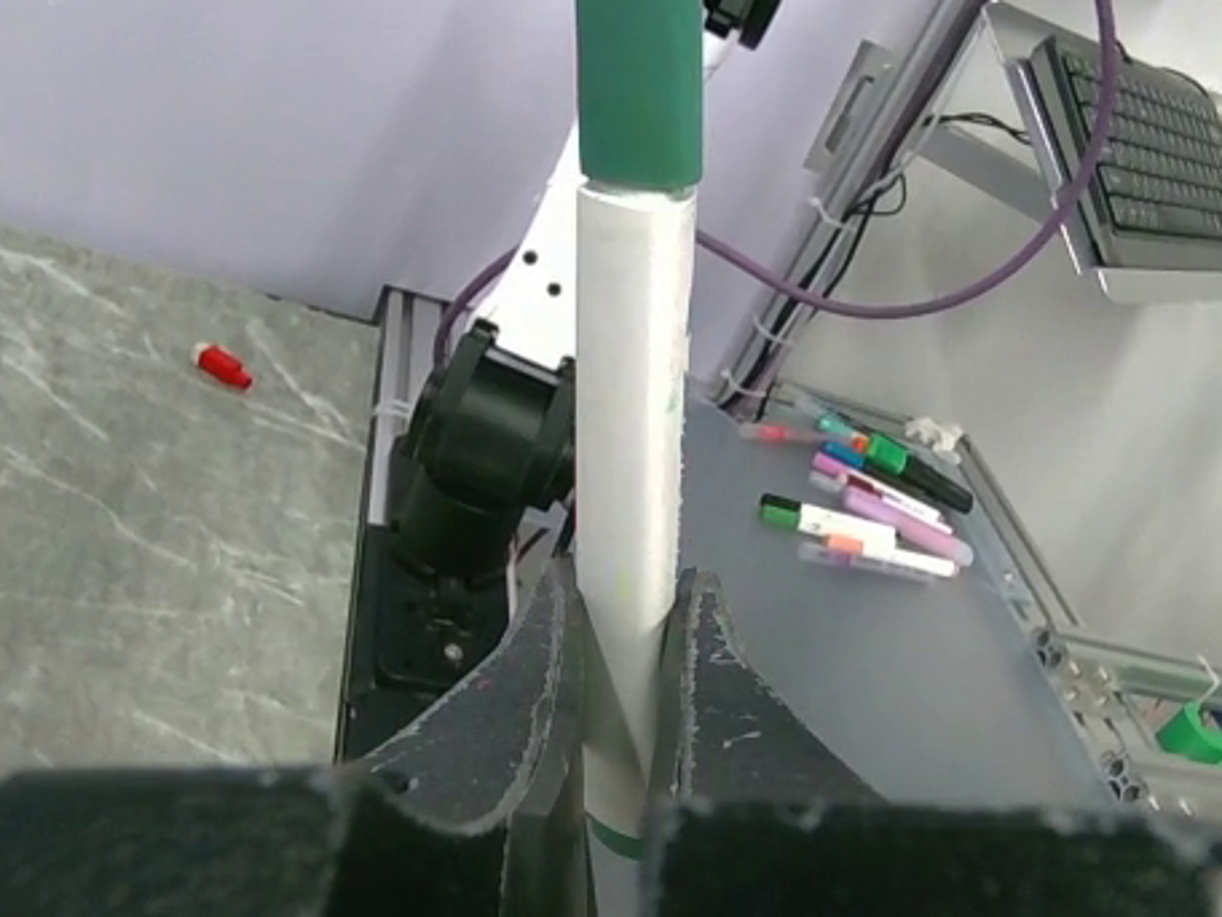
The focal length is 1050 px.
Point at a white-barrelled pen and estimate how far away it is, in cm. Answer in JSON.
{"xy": [631, 408], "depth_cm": 11.2}
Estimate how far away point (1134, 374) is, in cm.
112.2
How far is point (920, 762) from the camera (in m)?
0.644
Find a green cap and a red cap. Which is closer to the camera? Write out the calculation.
Green cap: at (641, 4), depth ≈ 9.4 cm
Red cap: at (226, 365), depth ≈ 64.2 cm
Depths: 9.4 < 64.2
Closer to the camera: green cap
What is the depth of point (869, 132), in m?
0.773
